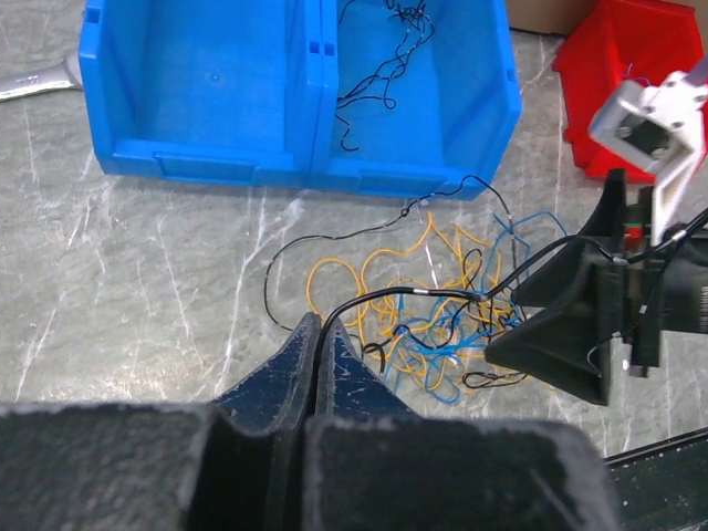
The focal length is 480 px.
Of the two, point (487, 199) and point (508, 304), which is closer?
point (508, 304)

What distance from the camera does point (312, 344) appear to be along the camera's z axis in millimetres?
113

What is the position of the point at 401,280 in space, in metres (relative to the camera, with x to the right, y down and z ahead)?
(0.041, 0.013, 0.418)

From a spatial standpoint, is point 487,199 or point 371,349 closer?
point 371,349

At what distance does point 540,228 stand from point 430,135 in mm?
141

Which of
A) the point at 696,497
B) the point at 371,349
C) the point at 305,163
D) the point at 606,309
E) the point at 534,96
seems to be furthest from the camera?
the point at 534,96

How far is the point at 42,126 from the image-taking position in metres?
0.376

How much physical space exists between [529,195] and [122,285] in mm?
381

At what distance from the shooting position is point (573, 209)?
0.489 m

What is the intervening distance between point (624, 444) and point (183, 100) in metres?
0.495

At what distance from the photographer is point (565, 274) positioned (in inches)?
13.14

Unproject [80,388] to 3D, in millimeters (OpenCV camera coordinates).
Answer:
(-194, 88, 332)

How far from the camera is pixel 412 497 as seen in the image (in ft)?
0.100

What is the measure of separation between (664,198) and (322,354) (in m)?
0.224

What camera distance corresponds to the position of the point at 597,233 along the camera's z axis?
12.31 inches

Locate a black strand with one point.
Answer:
(408,293)

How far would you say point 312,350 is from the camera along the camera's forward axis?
11.0 centimetres

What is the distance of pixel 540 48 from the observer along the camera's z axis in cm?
54.2
